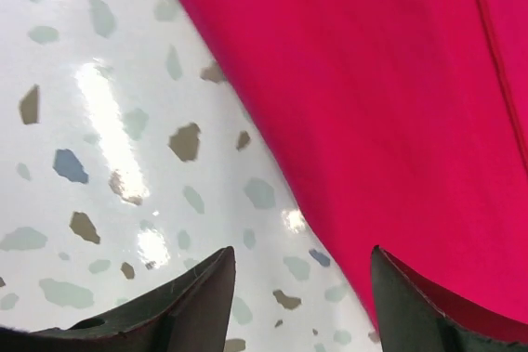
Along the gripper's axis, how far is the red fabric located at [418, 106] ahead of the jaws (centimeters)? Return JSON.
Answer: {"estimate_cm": 9.1}
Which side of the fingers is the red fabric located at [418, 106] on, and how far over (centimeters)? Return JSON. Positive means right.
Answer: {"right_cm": 6.3}
